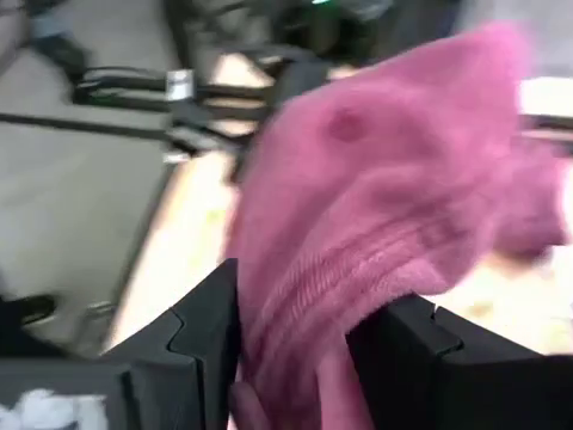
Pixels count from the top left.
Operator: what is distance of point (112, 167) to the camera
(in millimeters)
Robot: 1716 mm.
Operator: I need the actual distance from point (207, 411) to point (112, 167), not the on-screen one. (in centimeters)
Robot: Around 184.5 cm, point to point.
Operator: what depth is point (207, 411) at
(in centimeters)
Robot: Looks like 6.2 cm.
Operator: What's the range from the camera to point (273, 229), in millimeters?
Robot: 100 mm from the camera.
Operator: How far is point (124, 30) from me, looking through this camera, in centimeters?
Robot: Depth: 223.3 cm.
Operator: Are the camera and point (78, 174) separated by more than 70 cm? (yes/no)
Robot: Yes.
